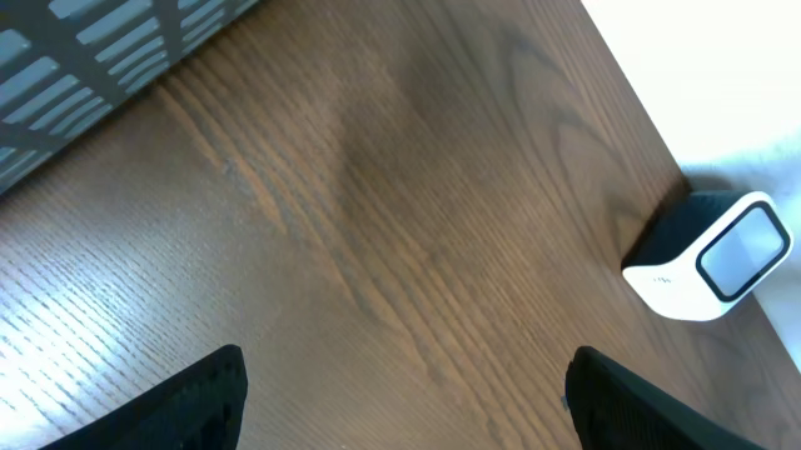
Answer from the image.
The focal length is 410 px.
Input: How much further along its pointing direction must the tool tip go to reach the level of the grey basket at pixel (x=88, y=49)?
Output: 7.6 cm
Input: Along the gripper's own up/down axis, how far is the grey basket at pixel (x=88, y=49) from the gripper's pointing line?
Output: 6.6 cm up
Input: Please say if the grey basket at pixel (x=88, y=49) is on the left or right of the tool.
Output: Left
